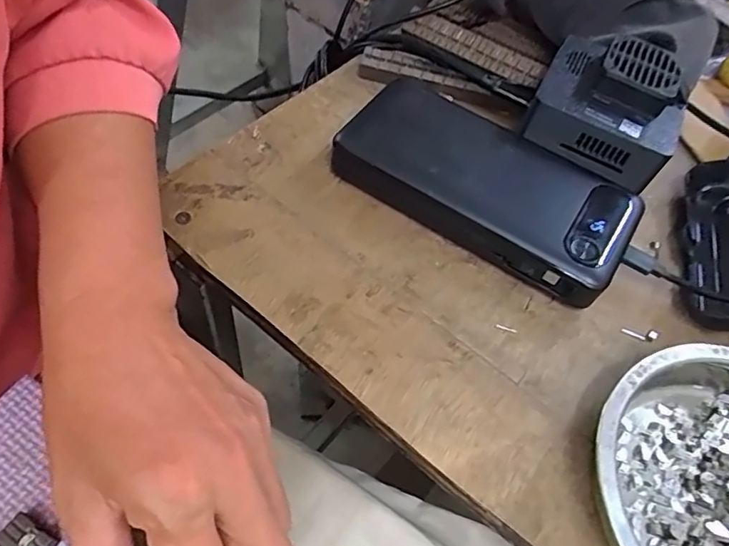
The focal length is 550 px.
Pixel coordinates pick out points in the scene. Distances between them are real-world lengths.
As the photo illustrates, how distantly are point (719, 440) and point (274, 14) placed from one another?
1126 mm

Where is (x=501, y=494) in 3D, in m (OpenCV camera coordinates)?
(0.055, 0.089, 0.221)

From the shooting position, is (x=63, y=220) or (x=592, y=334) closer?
(x=63, y=220)

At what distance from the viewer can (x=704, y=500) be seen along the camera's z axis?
0.738ft

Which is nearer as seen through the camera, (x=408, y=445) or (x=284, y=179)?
(x=408, y=445)

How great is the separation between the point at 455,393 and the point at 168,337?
12.3 cm

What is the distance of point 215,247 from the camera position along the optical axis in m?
0.27

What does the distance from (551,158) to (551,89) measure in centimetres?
3.6

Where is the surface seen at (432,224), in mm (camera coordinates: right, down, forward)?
(35, -25, 285)

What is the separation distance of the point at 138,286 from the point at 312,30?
1.366ft

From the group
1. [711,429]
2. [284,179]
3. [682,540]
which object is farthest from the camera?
[284,179]

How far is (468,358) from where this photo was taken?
25.3cm

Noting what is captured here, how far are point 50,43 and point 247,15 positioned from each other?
1.41 metres

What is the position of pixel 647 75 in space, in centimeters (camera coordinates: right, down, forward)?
(14.5, -10.1, 28.5)

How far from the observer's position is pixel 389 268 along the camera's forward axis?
275 mm

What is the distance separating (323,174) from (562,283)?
13.8 cm

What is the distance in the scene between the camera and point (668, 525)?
0.22 meters

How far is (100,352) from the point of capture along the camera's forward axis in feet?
0.63

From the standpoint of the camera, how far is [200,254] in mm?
267

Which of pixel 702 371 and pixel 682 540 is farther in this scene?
pixel 702 371

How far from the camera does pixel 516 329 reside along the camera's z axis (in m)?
0.26

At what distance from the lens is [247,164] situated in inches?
11.86

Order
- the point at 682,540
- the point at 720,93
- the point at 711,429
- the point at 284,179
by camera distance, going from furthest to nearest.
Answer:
the point at 720,93, the point at 284,179, the point at 711,429, the point at 682,540
